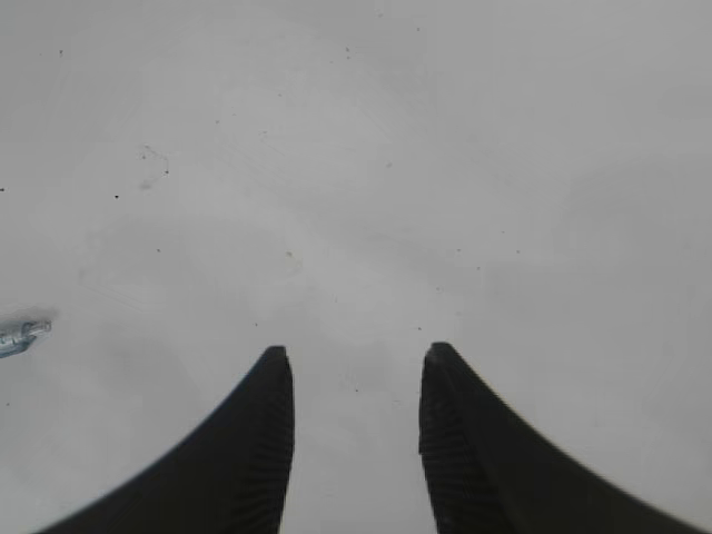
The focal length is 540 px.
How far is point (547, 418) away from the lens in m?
0.30

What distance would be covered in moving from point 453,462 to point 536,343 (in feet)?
0.70

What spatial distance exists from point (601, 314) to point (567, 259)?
0.03m

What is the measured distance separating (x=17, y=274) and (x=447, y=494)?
0.979 feet

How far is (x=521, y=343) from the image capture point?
29.0cm

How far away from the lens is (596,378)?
0.953 ft

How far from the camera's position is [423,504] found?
12.59 inches

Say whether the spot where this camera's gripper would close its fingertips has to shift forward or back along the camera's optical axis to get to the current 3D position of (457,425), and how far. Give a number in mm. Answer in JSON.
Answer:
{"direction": "back", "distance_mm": 35}

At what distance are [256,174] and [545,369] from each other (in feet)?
0.60

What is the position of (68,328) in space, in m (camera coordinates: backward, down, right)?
(-0.314, 0.047, -0.166)

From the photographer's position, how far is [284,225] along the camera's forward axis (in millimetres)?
286

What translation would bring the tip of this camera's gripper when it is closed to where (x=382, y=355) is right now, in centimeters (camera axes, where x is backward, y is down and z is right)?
(-17.8, 3.4, 1.4)

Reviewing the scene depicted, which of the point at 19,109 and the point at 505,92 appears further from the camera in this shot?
the point at 19,109

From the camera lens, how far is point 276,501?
99 mm

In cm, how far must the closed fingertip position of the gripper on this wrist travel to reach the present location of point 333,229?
16.7

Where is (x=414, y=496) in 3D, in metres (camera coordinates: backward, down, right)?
(-0.319, 0.145, 0.032)

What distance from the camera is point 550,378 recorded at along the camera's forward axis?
29.3cm

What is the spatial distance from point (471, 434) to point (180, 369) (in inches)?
10.39

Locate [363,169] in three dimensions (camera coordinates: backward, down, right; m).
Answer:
(-0.275, -0.039, 0.002)

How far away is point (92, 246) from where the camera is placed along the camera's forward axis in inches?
11.80

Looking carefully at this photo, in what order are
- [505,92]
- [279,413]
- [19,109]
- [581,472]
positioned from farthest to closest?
[19,109] → [505,92] → [279,413] → [581,472]

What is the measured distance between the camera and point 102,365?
0.32 metres

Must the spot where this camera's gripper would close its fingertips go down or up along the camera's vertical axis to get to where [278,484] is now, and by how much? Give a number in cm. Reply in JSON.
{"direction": "down", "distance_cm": 1.8}

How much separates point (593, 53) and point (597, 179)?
0.06 m

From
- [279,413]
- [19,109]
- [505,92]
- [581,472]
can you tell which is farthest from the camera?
[19,109]

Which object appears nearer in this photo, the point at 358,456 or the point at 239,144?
the point at 239,144
